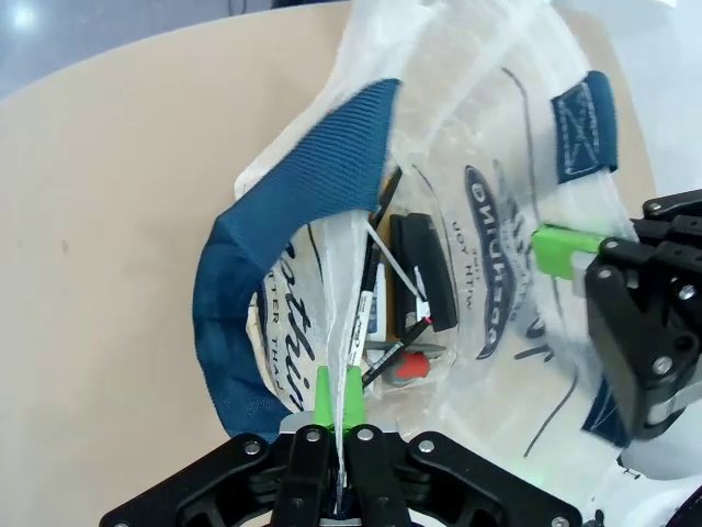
The z-distance from the camera to the spot at pixel (688, 380) is 0.076 m.
The camera is separated from the spot at pixel (52, 473) by 0.309 m.
As far as I can tell, the spot at pixel (293, 457) is 0.094 m from the camera.
Given the spot at pixel (589, 264) and the spot at pixel (38, 122), the farther one from the lens is the spot at pixel (38, 122).
The spot at pixel (630, 104) appears at a camera distance of 0.544 m.
The depth of the spot at pixel (95, 373) is 0.330 m.
